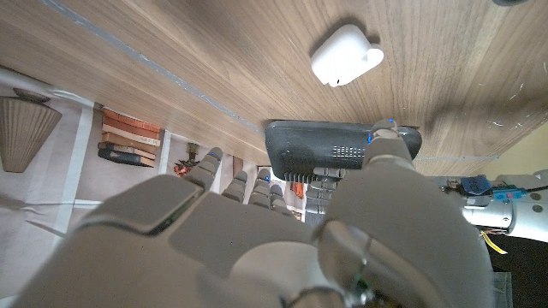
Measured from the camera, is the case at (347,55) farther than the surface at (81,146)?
No
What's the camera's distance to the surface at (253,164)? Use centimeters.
It's about 83.7 centimeters away.
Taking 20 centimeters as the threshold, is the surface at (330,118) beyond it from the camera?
Yes
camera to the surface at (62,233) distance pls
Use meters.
I'd say 0.383 meters.
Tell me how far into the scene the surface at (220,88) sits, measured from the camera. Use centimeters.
30.1 centimeters, roughly.
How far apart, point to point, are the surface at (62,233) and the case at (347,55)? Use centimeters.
It's about 58.5 centimeters.
